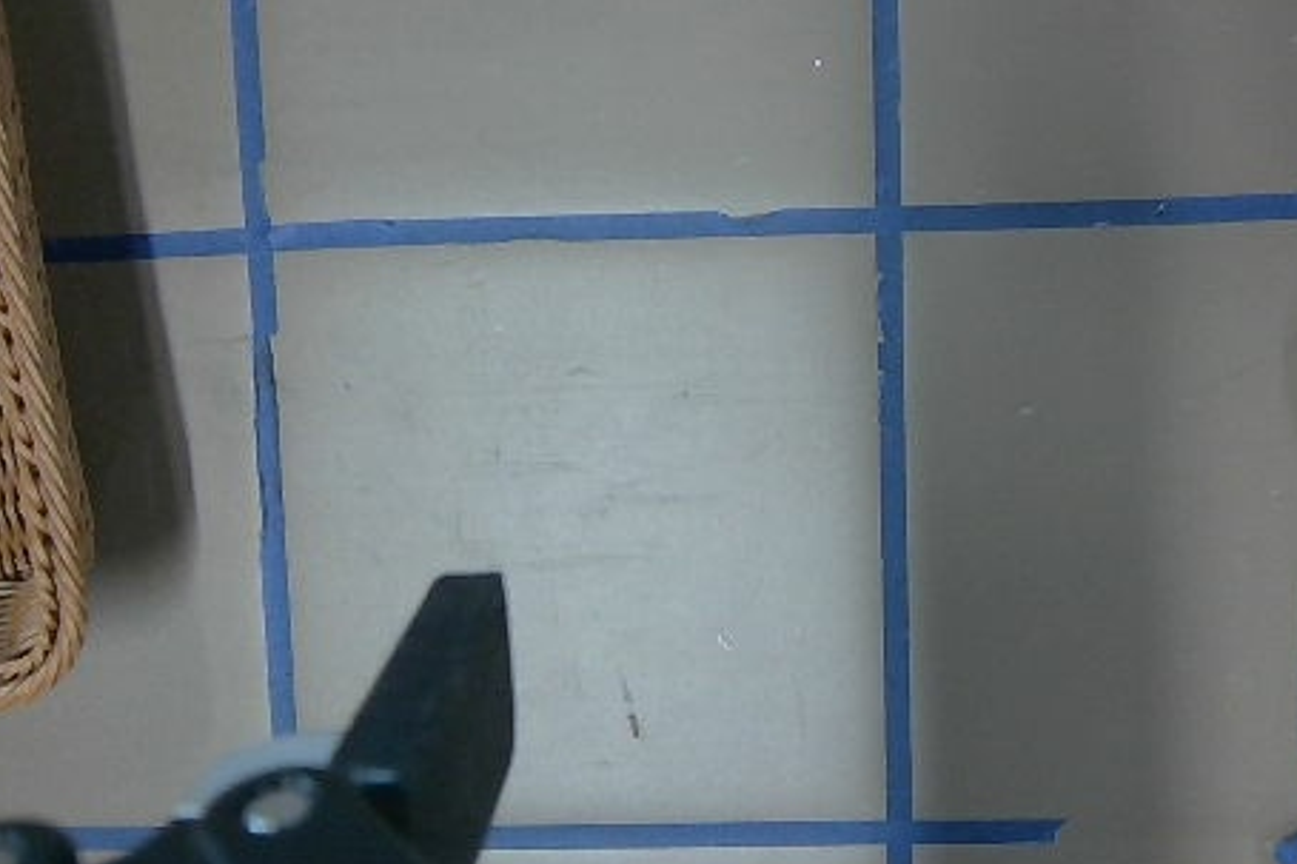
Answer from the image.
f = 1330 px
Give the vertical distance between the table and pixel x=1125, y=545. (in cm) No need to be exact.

0

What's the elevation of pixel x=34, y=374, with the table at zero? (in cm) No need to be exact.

5

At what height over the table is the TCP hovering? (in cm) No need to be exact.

34

